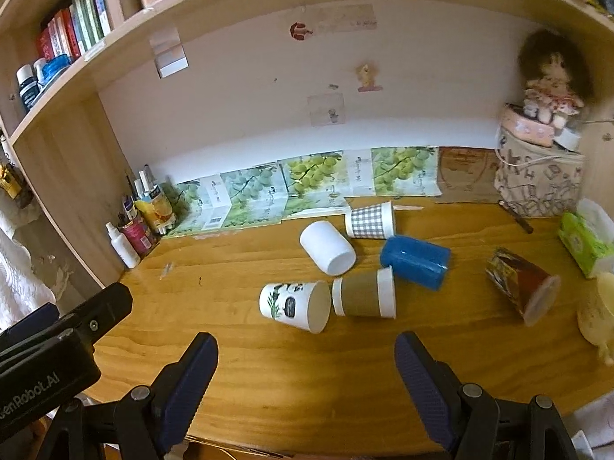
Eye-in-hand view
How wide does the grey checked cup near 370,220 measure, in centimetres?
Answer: About 5.9 centimetres
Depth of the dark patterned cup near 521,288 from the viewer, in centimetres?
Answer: About 28.8 centimetres
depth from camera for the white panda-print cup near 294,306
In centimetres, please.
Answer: About 35.0 centimetres
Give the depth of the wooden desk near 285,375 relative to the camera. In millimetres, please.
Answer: About 344 millimetres
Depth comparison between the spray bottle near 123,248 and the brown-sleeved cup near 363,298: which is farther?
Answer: The spray bottle
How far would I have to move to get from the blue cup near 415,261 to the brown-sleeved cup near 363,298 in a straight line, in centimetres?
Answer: About 10.0 centimetres
